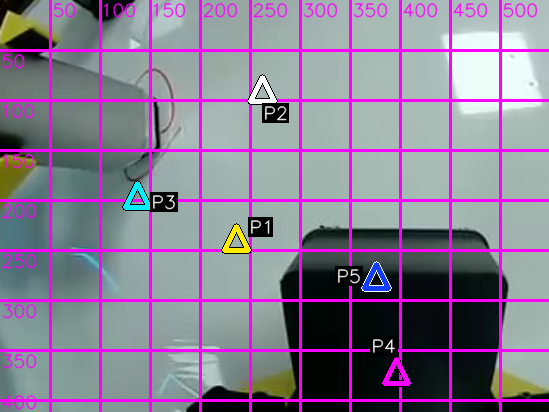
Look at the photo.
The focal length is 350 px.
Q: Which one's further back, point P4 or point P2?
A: Point P2.
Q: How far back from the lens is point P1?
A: About 20.2 centimeters.
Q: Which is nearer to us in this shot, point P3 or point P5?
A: The closer one is point P5.
